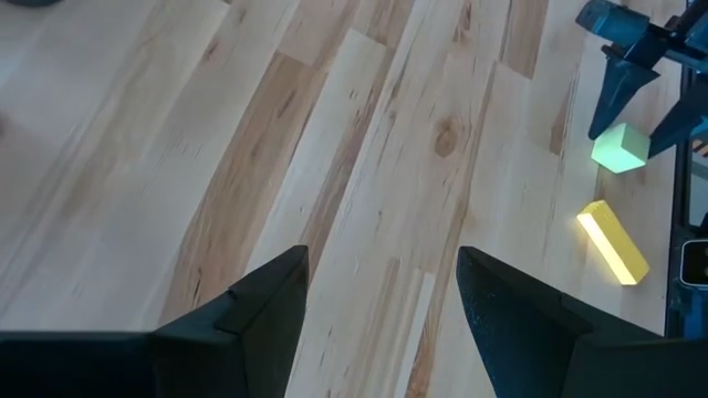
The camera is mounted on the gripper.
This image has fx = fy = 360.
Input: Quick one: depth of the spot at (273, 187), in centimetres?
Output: 25.4 centimetres.
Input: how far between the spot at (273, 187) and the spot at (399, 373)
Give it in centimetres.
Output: They're about 15.9 centimetres apart.
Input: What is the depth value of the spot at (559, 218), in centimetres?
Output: Estimated at 31.8 centimetres.
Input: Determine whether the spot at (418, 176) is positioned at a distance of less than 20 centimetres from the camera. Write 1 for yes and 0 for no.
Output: 0
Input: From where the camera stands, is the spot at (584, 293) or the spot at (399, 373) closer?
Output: The spot at (399, 373).
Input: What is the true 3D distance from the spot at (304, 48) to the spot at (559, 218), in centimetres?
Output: Looks like 26.3 centimetres.
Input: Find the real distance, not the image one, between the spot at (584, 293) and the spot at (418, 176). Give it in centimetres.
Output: 18.0 centimetres
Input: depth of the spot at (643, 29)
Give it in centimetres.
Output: Maybe 28.4 centimetres.
